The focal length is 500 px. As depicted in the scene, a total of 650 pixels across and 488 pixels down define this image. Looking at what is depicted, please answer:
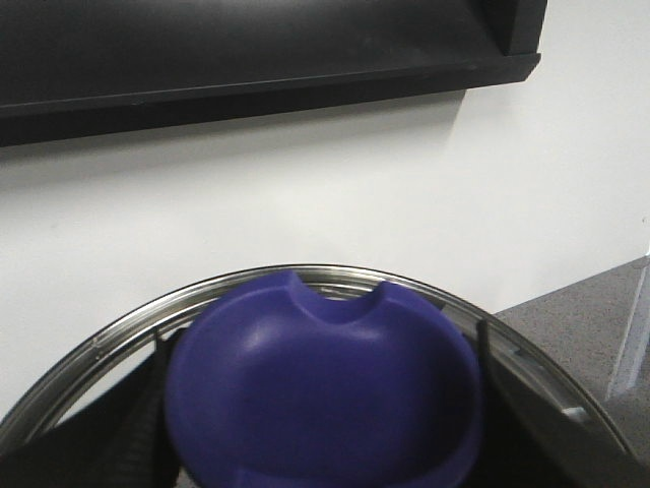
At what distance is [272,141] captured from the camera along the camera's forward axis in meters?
0.41

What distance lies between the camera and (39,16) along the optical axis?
0.902 feet

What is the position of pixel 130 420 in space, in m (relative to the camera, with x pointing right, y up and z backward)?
(-0.028, -0.028, -0.071)

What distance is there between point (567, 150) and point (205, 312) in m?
0.59

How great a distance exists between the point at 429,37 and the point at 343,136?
0.352 feet

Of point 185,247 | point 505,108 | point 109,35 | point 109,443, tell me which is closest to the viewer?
point 109,443

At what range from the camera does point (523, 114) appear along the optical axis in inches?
21.02

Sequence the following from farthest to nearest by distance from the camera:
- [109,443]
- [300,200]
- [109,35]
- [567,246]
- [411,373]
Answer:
[567,246] → [300,200] → [109,35] → [411,373] → [109,443]

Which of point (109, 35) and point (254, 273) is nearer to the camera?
point (254, 273)

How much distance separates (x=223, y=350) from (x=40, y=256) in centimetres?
32.5

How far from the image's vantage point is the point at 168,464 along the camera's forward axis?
8.6 centimetres

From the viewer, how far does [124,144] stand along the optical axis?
0.36 meters

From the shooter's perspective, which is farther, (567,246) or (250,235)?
(567,246)

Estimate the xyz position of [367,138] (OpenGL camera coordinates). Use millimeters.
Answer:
(38, 76, -456)

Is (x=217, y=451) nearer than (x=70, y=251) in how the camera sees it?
Yes

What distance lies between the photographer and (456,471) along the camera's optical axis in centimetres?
7.9

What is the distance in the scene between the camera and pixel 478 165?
1.743ft

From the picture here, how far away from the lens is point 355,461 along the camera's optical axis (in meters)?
0.08

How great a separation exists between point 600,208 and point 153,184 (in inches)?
22.34

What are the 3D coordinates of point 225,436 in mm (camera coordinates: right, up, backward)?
(-16, -35, -82)

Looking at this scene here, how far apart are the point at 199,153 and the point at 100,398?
0.33m

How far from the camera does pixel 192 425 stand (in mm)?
80

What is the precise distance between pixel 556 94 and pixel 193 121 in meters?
0.41
